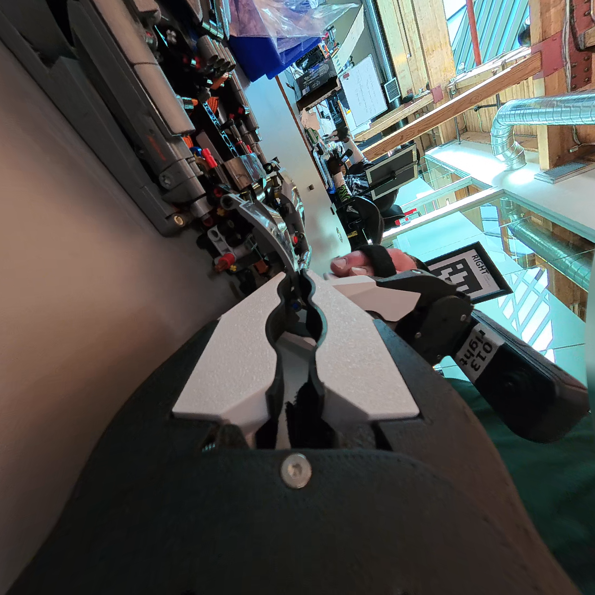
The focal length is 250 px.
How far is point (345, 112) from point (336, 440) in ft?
20.373

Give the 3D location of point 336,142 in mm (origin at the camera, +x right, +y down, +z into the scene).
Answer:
(360, -1444, 2329)

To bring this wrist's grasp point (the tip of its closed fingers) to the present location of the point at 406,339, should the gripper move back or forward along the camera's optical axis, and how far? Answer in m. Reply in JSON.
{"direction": "forward", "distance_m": 0.048}

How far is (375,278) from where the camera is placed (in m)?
0.171

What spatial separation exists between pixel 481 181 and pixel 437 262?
417.2cm

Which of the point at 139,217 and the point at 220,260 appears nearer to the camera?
the point at 139,217

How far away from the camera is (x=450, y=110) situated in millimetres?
3115

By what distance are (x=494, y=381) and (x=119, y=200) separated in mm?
247

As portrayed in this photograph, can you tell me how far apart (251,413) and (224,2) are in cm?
21.4

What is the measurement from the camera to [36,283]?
8.4cm

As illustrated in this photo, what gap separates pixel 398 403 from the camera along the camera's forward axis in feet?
0.216

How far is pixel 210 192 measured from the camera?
0.438 ft

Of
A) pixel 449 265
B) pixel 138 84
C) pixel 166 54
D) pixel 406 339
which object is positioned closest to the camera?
pixel 138 84

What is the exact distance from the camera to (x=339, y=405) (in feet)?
0.219

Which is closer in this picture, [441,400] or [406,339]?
[441,400]

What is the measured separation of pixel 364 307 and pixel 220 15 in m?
0.187

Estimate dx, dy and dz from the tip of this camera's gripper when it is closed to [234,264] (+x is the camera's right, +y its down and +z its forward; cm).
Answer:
(-4.0, -0.5, 0.4)

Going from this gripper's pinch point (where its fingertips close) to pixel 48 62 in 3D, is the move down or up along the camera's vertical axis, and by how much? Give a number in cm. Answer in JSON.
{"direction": "up", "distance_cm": 7.9}

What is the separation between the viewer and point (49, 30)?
0.307 feet

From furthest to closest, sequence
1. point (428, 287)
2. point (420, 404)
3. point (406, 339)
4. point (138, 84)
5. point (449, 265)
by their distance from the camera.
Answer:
point (449, 265) > point (406, 339) > point (428, 287) > point (138, 84) > point (420, 404)

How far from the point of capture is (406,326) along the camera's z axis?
0.201m

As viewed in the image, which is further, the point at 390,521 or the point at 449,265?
the point at 449,265

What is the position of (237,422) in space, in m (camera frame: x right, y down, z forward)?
(-0.015, 0.032, 0.065)

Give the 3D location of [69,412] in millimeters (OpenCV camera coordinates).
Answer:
(-74, 37, 81)

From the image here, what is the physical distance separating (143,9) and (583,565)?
16.45 inches

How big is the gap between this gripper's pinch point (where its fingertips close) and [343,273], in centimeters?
6.7

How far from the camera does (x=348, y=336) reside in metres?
0.087
